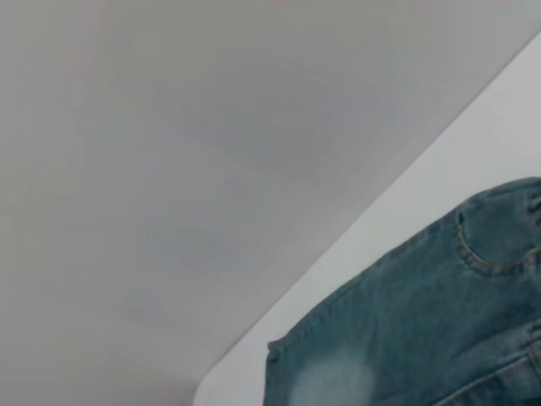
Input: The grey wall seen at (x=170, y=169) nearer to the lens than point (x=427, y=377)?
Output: No.
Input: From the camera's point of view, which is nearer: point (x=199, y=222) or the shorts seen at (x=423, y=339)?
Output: The shorts seen at (x=423, y=339) is the nearer one.
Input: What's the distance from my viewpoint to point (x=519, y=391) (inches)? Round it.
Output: Estimated at 11 in.
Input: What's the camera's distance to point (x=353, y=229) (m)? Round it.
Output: Its depth is about 0.62 m.
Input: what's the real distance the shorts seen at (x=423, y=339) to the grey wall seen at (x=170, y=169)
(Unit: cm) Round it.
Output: It comes to 33 cm.
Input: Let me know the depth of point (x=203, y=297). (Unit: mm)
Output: Roughly 773 mm from the viewpoint.
